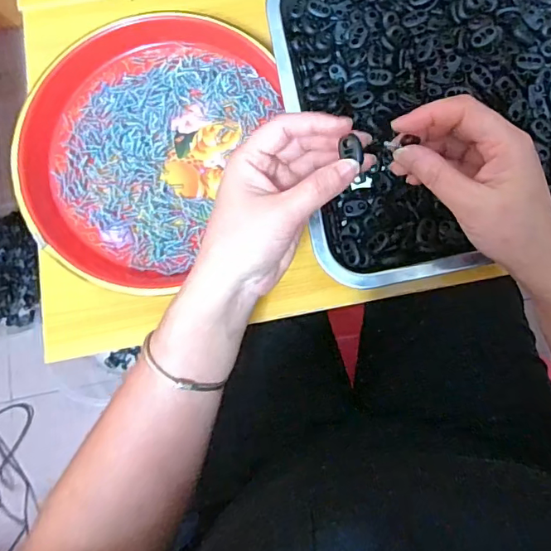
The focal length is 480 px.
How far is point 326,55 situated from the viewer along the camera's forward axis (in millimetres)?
369

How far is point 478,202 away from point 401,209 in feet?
0.35

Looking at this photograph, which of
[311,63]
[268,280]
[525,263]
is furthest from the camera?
[311,63]

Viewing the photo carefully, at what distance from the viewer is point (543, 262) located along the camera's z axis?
0.869 ft

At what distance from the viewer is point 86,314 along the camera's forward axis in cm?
43.3

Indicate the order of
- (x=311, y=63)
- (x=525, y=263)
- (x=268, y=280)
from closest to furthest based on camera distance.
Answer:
1. (x=525, y=263)
2. (x=268, y=280)
3. (x=311, y=63)

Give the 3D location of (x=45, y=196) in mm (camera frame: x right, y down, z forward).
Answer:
(-178, -69, 404)

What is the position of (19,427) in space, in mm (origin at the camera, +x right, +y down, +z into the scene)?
(-434, 244, 987)

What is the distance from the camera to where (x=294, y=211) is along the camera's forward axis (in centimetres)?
27.8

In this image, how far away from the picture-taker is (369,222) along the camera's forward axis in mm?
364

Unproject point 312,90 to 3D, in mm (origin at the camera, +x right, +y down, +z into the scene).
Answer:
(31, -149, 360)

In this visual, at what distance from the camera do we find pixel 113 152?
40.2 centimetres

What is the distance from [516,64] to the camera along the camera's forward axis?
1.045 ft

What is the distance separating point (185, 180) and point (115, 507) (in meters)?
0.22

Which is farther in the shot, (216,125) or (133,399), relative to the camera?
(216,125)

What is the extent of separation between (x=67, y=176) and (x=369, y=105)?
0.827 ft

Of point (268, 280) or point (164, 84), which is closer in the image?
point (268, 280)

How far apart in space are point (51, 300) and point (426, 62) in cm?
35.0

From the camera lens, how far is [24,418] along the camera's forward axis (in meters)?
0.98

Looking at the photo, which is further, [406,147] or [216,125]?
[216,125]

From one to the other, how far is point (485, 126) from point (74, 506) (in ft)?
1.05

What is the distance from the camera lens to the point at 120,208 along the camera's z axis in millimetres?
404

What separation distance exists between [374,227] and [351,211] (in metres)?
0.02
